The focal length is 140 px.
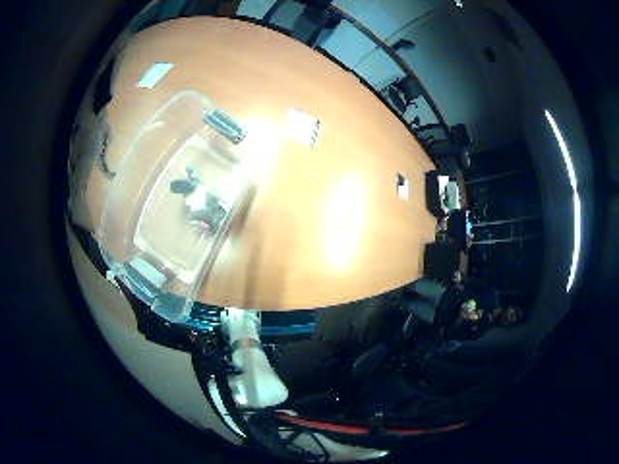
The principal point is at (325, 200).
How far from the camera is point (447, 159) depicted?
2.592 m

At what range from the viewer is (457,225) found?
3.724ft

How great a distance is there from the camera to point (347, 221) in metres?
0.629

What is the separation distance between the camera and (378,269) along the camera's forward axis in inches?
27.81

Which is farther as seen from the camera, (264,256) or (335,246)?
(335,246)

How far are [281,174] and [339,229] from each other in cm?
31.9

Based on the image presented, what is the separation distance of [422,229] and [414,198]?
29.5 cm

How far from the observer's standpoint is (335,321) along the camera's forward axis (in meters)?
1.330

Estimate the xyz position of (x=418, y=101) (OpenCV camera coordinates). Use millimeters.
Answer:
(1886, -2006, 2298)

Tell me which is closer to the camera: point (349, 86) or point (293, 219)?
point (293, 219)

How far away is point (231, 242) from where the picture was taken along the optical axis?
0.372 meters

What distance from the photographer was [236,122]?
0.275m

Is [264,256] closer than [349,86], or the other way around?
[264,256]

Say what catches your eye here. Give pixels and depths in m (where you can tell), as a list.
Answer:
- orange-brown wooden table [339,213]: 0.611 m
- clear plastic container [180,194]

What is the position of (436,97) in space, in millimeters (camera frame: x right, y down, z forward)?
(2211, -2054, 2074)

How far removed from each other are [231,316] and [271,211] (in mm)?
397

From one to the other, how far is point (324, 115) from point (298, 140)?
22.0 centimetres

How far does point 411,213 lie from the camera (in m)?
0.992
